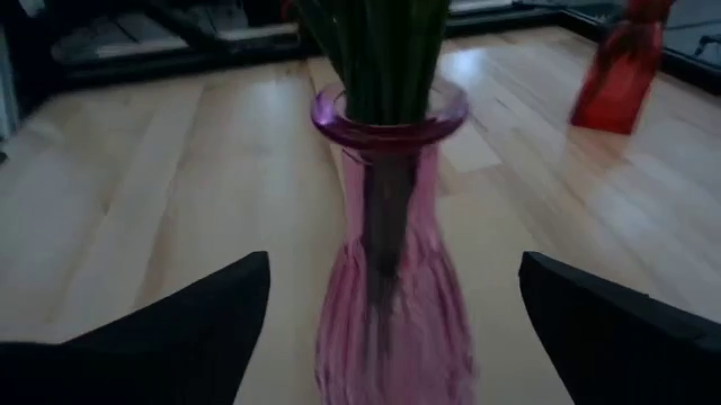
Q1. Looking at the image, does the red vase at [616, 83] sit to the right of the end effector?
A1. Yes.

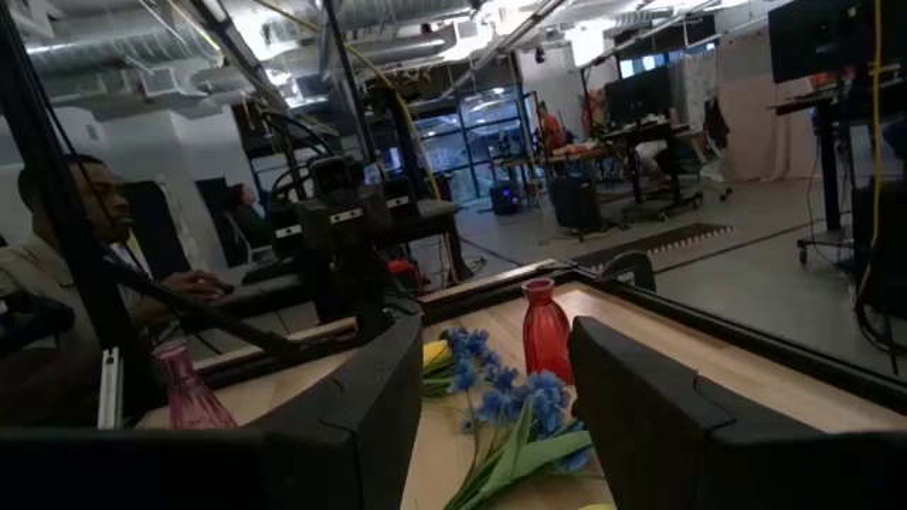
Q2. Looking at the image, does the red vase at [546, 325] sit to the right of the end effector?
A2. Yes.

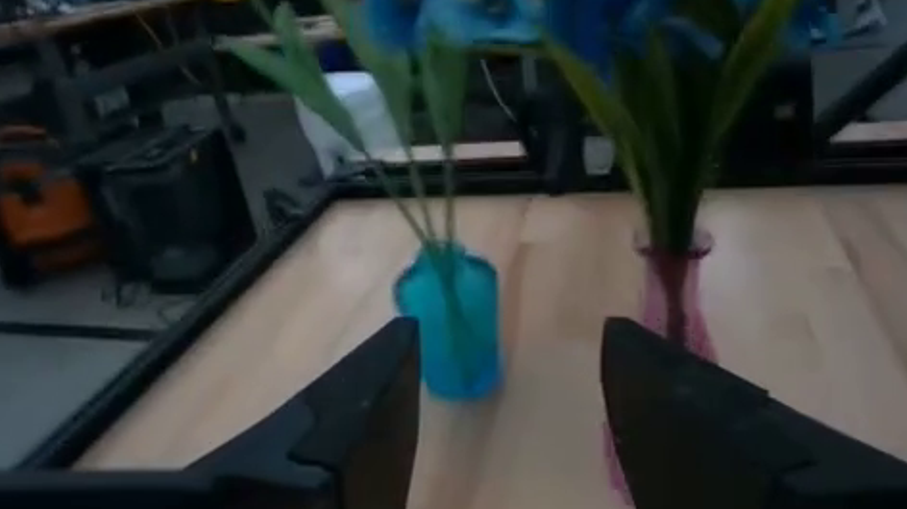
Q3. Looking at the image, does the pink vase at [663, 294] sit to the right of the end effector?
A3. Yes.

